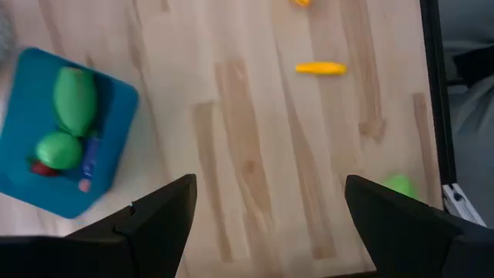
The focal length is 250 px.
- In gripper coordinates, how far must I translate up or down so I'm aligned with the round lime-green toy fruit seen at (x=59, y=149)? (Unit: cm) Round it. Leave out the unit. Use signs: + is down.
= 7
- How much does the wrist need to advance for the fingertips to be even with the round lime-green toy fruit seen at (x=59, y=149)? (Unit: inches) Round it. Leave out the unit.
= 9
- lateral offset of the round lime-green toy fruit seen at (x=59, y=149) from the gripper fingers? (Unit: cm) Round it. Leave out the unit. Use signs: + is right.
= -27
